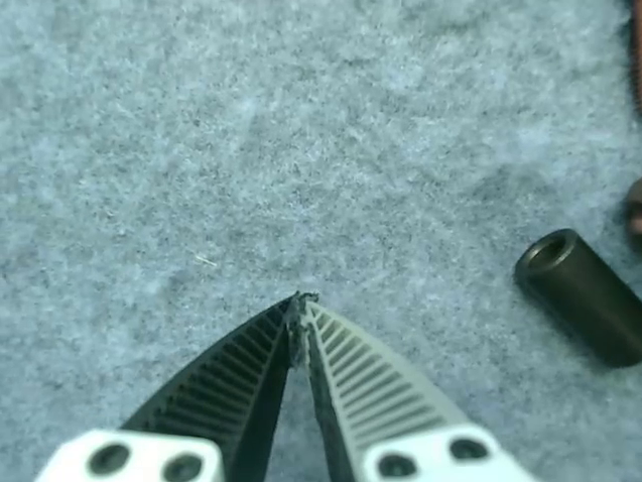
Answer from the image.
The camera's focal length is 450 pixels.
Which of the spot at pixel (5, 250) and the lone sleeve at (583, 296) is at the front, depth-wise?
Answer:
The lone sleeve at (583, 296)
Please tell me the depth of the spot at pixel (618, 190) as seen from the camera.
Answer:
Approximately 11.9 centimeters
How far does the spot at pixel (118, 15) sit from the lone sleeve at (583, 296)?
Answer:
Approximately 14.1 centimeters
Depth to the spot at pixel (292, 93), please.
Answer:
Approximately 12.3 centimeters
